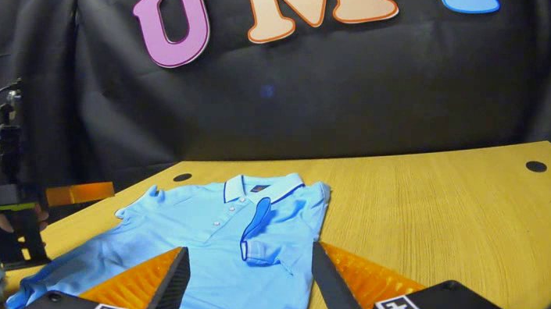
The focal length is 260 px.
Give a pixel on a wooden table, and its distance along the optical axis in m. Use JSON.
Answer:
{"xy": [452, 221], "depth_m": 0.277}

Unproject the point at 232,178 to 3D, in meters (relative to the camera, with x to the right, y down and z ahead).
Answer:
(-0.106, 0.068, 0.616)

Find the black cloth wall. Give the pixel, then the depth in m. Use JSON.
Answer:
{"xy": [342, 88], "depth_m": 0.550}

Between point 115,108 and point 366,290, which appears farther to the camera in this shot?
point 115,108

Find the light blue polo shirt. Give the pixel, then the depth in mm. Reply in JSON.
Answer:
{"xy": [217, 291], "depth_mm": 244}

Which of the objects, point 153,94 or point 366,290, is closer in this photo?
point 366,290

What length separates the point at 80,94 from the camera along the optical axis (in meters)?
0.760

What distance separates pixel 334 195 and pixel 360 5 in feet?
1.539

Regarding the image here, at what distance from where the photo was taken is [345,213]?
1.227 feet

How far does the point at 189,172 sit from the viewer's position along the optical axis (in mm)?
705

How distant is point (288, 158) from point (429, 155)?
1.214ft

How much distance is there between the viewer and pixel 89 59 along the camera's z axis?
2.350 ft

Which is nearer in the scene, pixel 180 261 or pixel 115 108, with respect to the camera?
pixel 180 261

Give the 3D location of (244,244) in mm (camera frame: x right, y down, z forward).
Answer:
(-37, 131, 300)

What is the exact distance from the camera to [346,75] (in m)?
0.533

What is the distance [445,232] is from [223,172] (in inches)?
21.69

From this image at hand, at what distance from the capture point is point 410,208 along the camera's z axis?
1.118 feet

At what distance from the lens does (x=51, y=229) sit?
15.74 inches

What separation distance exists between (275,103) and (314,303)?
0.519m

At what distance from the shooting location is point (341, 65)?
1.725 ft
